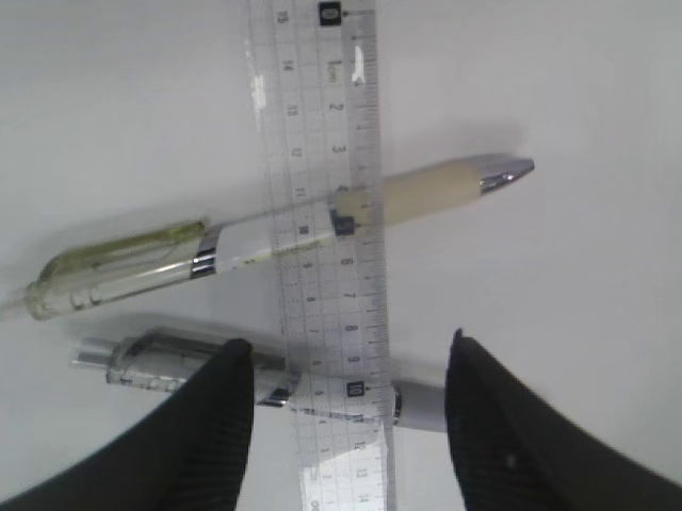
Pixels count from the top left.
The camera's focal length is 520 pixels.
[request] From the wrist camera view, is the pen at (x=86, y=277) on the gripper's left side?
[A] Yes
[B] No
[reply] A
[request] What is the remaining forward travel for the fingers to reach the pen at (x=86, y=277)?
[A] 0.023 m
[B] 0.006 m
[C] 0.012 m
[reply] A
